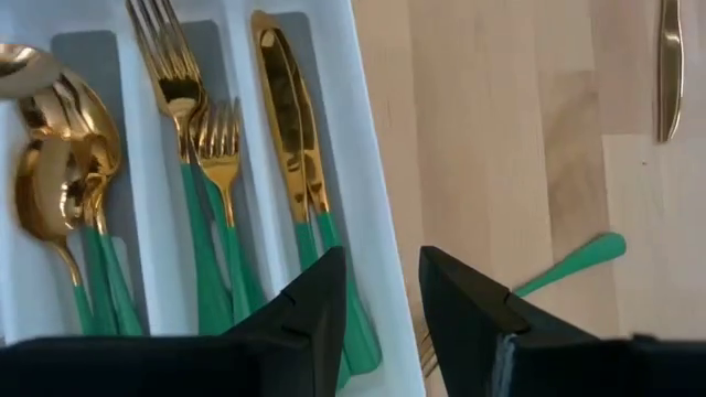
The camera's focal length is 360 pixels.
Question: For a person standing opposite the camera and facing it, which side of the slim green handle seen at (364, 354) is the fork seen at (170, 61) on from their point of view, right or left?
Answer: Right

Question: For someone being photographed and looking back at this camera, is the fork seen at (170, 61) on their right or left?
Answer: Right

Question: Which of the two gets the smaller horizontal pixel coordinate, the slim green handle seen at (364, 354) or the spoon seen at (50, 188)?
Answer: The spoon

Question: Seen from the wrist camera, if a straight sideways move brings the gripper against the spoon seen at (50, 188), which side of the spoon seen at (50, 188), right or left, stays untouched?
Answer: Left

